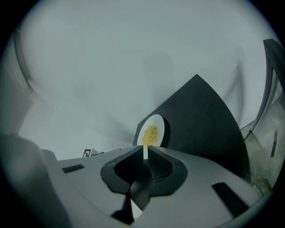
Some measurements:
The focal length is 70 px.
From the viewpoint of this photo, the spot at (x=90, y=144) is 48 cm away.
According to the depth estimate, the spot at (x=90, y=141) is 49 cm from the camera.
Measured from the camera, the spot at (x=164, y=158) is 6 cm away.
